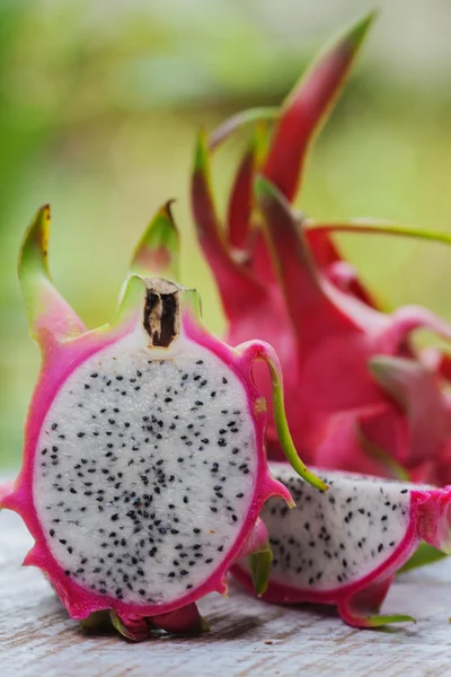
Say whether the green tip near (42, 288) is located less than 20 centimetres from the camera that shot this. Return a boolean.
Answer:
false
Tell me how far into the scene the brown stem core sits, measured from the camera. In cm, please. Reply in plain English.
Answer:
It's 43.6 centimetres away.
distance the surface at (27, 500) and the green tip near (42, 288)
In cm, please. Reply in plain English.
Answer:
They're about 7.5 centimetres apart.
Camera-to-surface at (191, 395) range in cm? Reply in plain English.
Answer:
The camera is 43.3 centimetres from the surface at (191, 395).
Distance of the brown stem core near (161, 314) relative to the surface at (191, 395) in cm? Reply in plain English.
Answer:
Roughly 2.9 centimetres in a straight line.
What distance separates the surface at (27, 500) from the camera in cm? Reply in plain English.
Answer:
That's 43.0 centimetres.
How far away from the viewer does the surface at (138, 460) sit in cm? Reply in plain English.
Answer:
Maybe 43.2 centimetres.
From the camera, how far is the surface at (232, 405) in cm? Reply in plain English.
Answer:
I'd estimate 43.1 centimetres.
